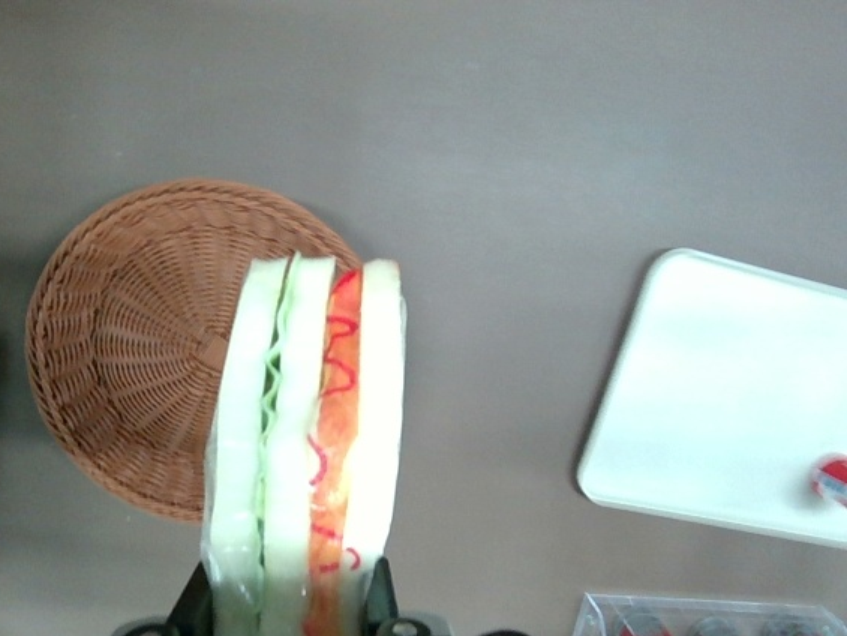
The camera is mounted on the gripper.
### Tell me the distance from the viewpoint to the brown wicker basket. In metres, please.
0.498 metres

